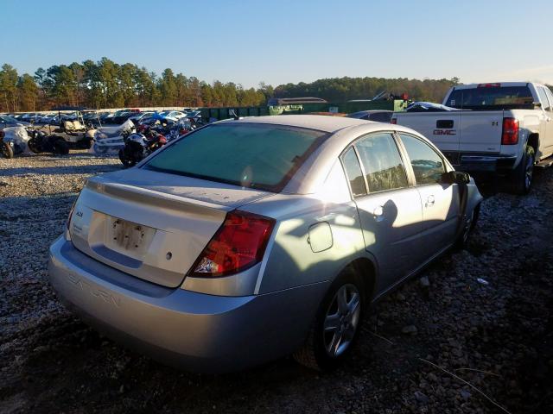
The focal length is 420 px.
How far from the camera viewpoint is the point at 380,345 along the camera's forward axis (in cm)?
307

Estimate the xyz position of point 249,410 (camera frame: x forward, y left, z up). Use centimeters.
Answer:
(234, 15, -114)

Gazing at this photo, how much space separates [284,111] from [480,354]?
27.2 meters

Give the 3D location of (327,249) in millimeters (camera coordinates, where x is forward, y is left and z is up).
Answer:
(2381, -287, -243)

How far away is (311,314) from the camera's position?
7.72 feet

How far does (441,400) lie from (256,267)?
1479 mm

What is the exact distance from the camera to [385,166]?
10.6 feet

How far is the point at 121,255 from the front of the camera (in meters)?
2.31

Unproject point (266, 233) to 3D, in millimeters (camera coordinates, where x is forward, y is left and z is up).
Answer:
(2100, 50, -132)

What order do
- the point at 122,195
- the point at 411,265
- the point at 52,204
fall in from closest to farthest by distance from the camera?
the point at 122,195 < the point at 411,265 < the point at 52,204

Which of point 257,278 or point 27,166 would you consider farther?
point 27,166

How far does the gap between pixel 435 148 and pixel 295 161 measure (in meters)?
2.04

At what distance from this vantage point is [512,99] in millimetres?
9180

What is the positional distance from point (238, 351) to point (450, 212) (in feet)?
9.37

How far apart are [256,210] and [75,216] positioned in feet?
4.36

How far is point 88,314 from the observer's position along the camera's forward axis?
237cm

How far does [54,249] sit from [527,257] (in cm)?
492

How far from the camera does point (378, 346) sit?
306 centimetres

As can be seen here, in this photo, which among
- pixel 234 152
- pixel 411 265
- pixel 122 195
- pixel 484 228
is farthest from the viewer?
pixel 484 228

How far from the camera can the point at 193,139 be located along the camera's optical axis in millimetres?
3381

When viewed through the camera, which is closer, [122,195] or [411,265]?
[122,195]

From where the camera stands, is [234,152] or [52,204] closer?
[234,152]

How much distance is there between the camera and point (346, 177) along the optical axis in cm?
274
